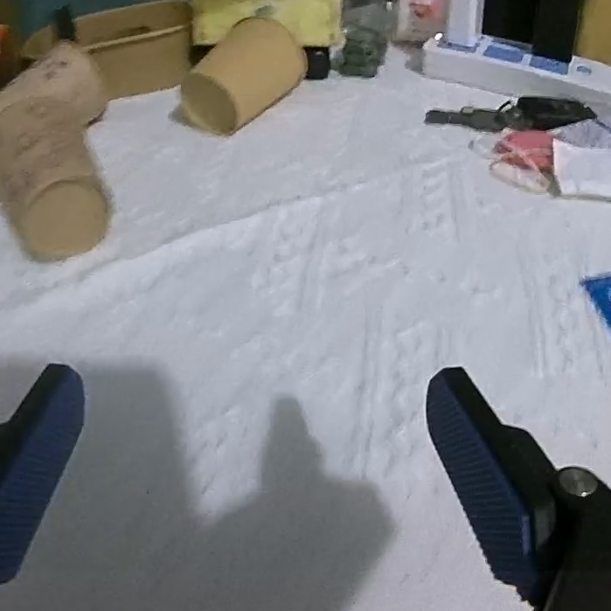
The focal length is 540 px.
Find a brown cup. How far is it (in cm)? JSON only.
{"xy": [255, 65], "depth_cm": 37.0}
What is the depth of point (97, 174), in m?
0.278
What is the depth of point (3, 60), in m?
0.394
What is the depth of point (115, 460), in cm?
19.0
